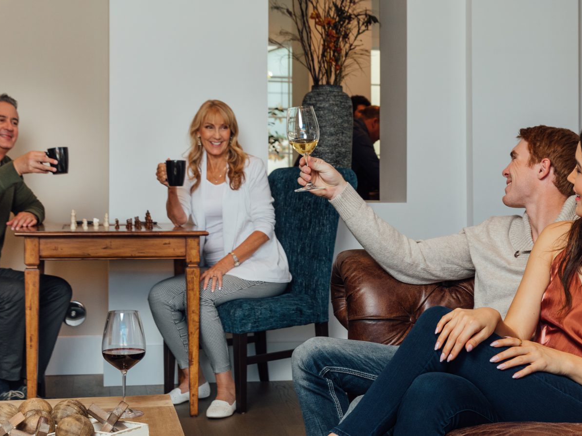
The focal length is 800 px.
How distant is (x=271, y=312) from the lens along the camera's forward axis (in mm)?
3177

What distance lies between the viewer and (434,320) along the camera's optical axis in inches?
63.5

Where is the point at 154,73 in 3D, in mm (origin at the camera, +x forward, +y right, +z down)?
(3622, -599, -641)

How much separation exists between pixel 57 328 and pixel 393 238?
5.91ft

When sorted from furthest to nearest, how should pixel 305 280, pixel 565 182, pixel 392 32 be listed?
pixel 392 32 → pixel 305 280 → pixel 565 182

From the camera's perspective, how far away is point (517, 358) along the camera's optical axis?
1.53 metres

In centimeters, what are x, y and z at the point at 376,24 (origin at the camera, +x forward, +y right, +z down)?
(690, 74, -168)

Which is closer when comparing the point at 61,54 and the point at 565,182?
the point at 565,182

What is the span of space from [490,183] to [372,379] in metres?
2.04

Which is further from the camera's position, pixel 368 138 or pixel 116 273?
pixel 368 138

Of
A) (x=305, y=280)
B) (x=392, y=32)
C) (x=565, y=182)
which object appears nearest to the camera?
(x=565, y=182)

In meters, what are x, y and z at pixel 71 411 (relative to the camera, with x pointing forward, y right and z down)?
(1.60, -0.42, 0.38)

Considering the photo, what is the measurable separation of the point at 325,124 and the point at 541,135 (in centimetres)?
195

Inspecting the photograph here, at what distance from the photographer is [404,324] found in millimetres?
2228

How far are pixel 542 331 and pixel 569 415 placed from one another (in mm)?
342

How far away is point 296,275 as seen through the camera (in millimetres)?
3479

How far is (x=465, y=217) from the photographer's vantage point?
12.6 ft

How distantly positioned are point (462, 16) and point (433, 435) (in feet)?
9.25

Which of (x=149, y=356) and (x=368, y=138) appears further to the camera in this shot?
(x=368, y=138)

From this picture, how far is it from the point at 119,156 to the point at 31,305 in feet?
2.85

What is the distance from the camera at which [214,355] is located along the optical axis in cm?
322

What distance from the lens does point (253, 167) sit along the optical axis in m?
3.42

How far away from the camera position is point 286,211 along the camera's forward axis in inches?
140
